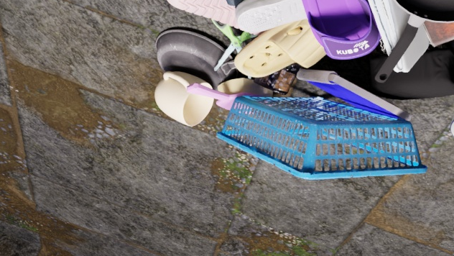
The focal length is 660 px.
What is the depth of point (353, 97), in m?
1.238
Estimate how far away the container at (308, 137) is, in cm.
122.0
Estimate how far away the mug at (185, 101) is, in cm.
135.5
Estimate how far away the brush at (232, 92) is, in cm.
134.2
